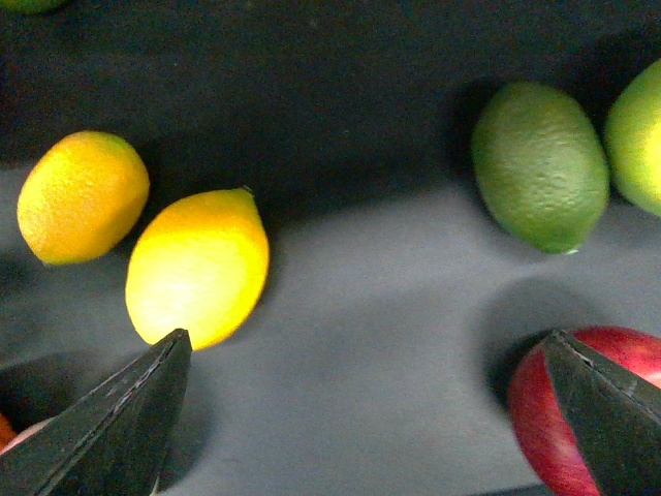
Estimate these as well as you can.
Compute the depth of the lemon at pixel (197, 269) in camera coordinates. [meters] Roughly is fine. I'd say 0.19m.
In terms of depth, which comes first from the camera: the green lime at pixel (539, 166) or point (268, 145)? I'd say the green lime at pixel (539, 166).
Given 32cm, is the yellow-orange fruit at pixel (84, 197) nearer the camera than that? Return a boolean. True
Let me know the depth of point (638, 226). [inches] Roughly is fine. Close to 9in.
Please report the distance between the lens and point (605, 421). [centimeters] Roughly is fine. Looks like 8cm.
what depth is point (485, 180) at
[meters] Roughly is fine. Roughly 0.20m from the viewpoint.
